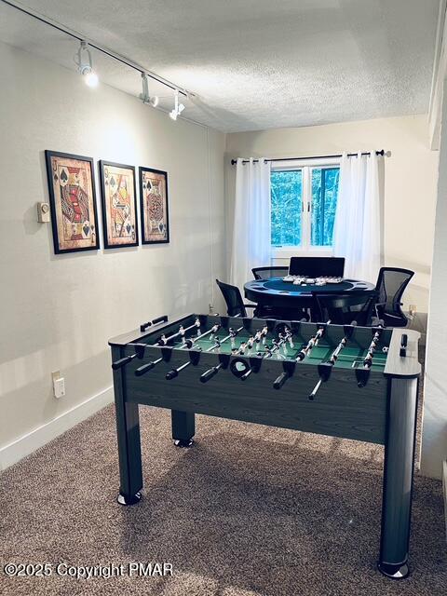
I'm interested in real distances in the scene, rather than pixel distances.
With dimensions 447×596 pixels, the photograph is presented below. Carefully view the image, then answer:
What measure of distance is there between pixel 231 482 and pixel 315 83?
2909 millimetres

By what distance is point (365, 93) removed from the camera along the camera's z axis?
12.3ft

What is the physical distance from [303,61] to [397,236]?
2525 mm

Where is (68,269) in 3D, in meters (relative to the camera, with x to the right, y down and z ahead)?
(-1.07, -0.20, 3.05)

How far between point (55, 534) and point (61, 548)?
0.11 m

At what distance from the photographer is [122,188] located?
3.54 metres

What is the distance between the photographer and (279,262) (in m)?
5.50

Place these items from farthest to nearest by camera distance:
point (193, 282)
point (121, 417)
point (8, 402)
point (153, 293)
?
point (193, 282)
point (153, 293)
point (8, 402)
point (121, 417)

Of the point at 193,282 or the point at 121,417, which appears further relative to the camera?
the point at 193,282

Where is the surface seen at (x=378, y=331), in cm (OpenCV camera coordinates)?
(81, 17, 232)

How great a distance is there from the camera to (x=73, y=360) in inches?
124

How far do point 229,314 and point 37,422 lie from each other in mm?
1854

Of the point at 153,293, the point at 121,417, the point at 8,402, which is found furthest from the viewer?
the point at 153,293

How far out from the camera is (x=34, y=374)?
2.82m

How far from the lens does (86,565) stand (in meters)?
1.83

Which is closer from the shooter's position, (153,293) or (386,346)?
(386,346)

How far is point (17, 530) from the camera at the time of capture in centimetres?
205

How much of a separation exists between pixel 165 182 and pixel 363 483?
9.98ft

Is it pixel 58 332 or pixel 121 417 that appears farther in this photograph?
pixel 58 332

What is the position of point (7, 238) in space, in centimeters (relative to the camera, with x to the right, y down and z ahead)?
(-125, -34, 258)

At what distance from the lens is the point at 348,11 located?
7.36ft

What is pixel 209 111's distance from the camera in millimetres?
4219

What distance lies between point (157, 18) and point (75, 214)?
53.4 inches
